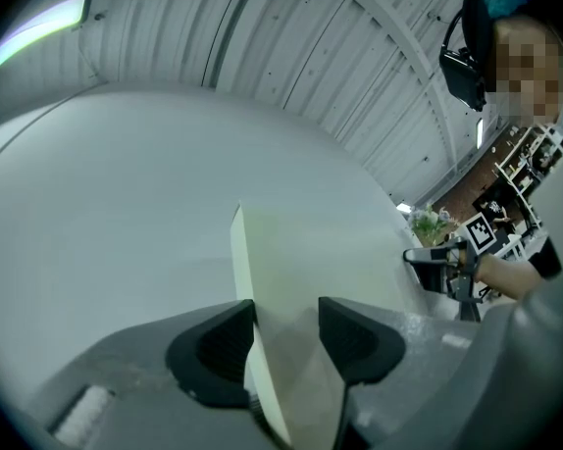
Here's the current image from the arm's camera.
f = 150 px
<question>Which is the closer of the two, point (x=152, y=217) or the thin cream board seen at (x=307, y=264)?</question>
<answer>It's the thin cream board seen at (x=307, y=264).</answer>
<question>i need the depth for point (x=387, y=206)</question>
<answer>That's 26.6 inches.</answer>
<question>Estimate, in the real 3D scene, the distance from point (x=387, y=206) to the thin cream board seen at (x=307, y=264).</question>
<answer>My estimate is 31.0 inches.</answer>
<question>Identify whichever of point (x=195, y=265) and point (x=334, y=272) lies farther from the camera.</question>
<answer>It's point (x=195, y=265).</answer>
